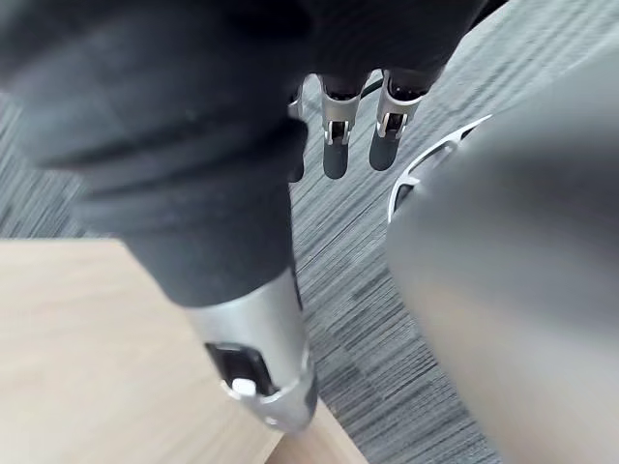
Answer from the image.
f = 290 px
(1) The spot at pixel (x=281, y=322) is how far from the camera?
a. 6.7 inches b. 2.6 inches c. 4.2 inches d. 10.9 inches
Solution: b
(2) Could you estimate how far the spot at pixel (x=605, y=207) is from the camera?
a. 5.2 inches b. 3.4 inches c. 7.7 inches
Solution: a
(3) I'd like the distance from the camera to the spot at pixel (x=591, y=444).
a. 1.1 inches b. 2.3 inches c. 4.7 inches d. 9.7 inches
Solution: c
(4) How far into the scene is the spot at pixel (x=380, y=253), counting from the camera?
a. 24.1 inches b. 94.8 inches c. 47.7 inches
Solution: a
(5) Find the distance between the spot at pixel (x=605, y=207) and the spot at pixel (x=65, y=21).
a. 12.8 inches b. 7.6 inches c. 4.6 inches
Solution: b
(6) Which is the more distant of the spot at pixel (x=194, y=327) and the spot at pixel (x=65, y=21)?
a. the spot at pixel (x=194, y=327) b. the spot at pixel (x=65, y=21)
Solution: a
(7) I'd like to know the distance between the spot at pixel (x=380, y=253) and the spot at pixel (x=556, y=413).
a. 30.3 inches b. 12.0 inches c. 7.6 inches d. 19.1 inches
Solution: d
(8) Give me the depth of the spot at pixel (x=556, y=413).
a. 3.6 inches b. 5.2 inches
Solution: b
